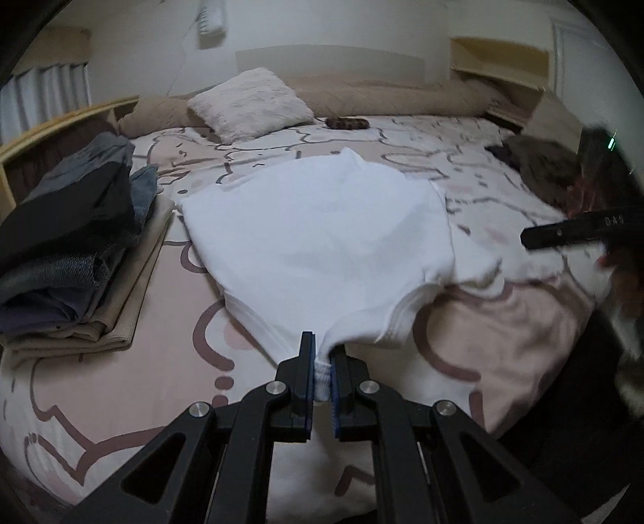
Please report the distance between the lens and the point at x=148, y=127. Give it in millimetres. 686mm.
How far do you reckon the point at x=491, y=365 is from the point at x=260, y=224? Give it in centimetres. 29.8cm.
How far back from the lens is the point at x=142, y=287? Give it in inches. 9.1in.
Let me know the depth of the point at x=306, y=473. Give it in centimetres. 11.5cm.
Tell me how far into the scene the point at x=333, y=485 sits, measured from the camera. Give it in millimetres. 111mm.
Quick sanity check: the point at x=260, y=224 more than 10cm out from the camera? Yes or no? Yes.
